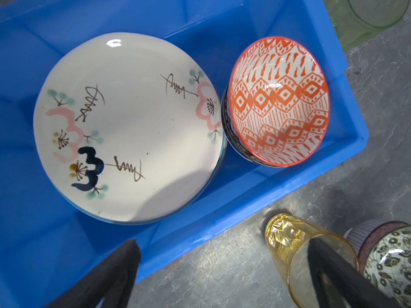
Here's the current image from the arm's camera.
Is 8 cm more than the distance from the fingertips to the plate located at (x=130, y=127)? No
